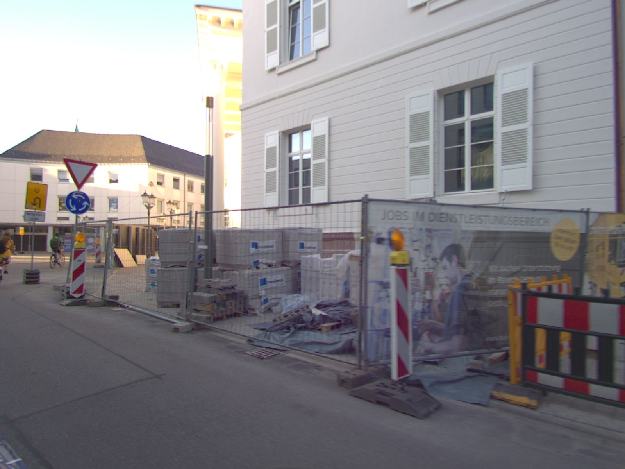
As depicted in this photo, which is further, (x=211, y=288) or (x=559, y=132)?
(x=559, y=132)

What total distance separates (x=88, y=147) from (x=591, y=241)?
62517 millimetres

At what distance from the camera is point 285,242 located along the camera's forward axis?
28.9ft

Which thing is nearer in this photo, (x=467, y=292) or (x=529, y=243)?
(x=467, y=292)

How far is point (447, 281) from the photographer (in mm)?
4634

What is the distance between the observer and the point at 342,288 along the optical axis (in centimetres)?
759

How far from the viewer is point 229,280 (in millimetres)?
7967

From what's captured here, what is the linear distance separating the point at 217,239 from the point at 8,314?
4163 millimetres

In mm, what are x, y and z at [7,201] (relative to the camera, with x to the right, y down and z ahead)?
(-39116, -4117, 47835)

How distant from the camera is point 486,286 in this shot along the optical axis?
15.8 feet

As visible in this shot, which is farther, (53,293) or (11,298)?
(53,293)

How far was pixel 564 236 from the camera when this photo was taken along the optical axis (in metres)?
5.35

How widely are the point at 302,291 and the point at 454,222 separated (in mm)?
5038

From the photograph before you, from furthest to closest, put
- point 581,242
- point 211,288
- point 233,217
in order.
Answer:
1. point 233,217
2. point 211,288
3. point 581,242

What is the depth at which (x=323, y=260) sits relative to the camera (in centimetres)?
784

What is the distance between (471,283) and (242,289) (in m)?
4.41

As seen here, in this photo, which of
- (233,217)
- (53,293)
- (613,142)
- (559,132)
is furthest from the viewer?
(233,217)

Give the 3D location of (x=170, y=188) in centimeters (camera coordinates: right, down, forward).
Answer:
(-2063, -657, 5569)

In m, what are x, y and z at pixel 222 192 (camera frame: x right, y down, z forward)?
(-5.51, -2.49, 23.49)

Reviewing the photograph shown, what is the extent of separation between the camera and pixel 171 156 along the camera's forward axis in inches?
2412

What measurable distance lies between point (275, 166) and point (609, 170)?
9299 mm

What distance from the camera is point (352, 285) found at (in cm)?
740

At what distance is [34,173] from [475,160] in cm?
5699
